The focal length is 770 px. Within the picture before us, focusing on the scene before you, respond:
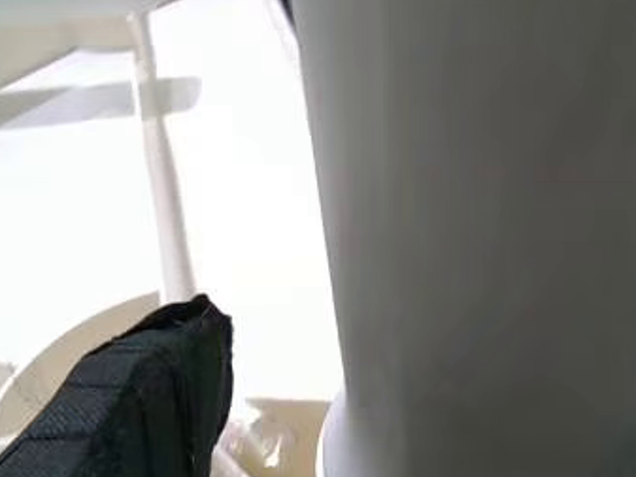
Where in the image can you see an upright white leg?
(535, 144)

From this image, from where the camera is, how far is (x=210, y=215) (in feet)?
0.71

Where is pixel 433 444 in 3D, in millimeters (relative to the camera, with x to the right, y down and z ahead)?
(11, 20, 73)

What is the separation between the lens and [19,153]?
254 mm

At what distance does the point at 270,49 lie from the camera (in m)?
0.28

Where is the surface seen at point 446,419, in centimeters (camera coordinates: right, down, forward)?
(1.2, 1.7, 7.0)

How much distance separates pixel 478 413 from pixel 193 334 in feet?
0.13

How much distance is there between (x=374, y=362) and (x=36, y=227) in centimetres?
17.7

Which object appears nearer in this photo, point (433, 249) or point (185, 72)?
point (433, 249)

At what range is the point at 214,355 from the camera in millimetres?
99

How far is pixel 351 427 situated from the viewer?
0.08 metres

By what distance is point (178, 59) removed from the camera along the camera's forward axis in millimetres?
281

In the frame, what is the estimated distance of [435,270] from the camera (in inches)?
2.37

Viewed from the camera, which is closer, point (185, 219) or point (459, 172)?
point (459, 172)

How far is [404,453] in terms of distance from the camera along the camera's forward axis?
0.250ft

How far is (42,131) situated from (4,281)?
0.07 metres

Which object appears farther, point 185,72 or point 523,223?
point 185,72

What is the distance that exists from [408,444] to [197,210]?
154 mm
